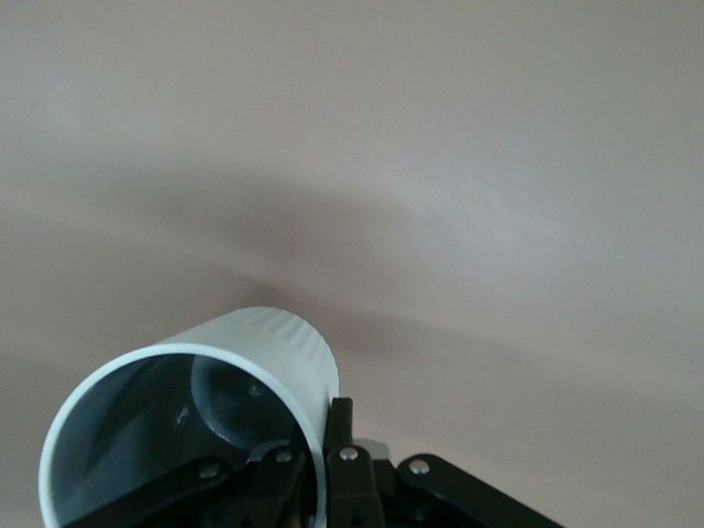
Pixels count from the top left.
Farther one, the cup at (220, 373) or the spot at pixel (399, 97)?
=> spot at pixel (399, 97)
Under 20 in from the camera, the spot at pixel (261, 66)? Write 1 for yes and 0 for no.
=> 1
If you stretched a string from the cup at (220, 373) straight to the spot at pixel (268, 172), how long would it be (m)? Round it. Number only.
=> 0.14
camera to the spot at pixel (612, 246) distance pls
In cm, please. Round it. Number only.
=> 28
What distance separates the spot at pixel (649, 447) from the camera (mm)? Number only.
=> 299
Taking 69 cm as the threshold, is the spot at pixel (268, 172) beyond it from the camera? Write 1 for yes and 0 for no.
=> 0
